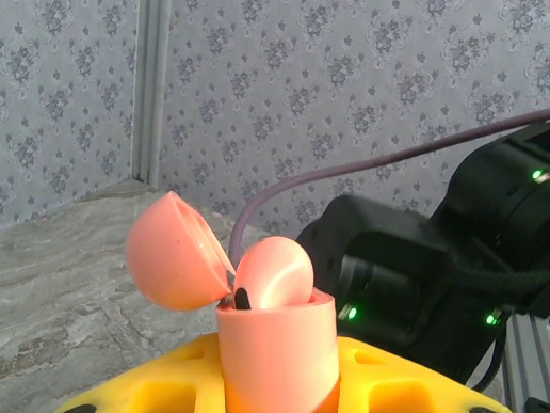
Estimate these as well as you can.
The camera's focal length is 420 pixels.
Between the surface at column 15, row 348 and the surface at column 366, row 273, the lens is nearest to the surface at column 366, row 273.
The depth of the surface at column 178, row 21 is 29in.
Looking at the surface at column 458, row 63 and the surface at column 130, row 95, the camera sits closer to the surface at column 458, row 63.
The straight-line distance between the surface at column 178, row 21 and the surface at column 366, row 273 is 28in.
